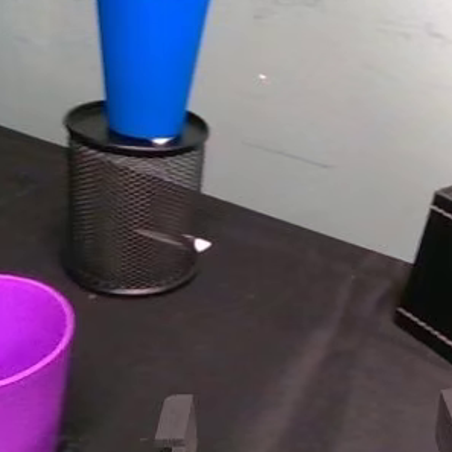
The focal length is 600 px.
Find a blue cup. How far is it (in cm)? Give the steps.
Pixel: (149, 17)
Endpoints: (102, 52), (196, 65)
Apparent size = sqrt((196 - 102)^2 + (65 - 52)^2) = 95 px
True size ≈ 5.0 cm
Distance = focal length * true size / apparent size = 600 * 5.0 / 95 = 31.6 cm
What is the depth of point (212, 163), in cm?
83.0
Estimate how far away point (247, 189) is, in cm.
82.2
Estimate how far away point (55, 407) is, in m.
0.205
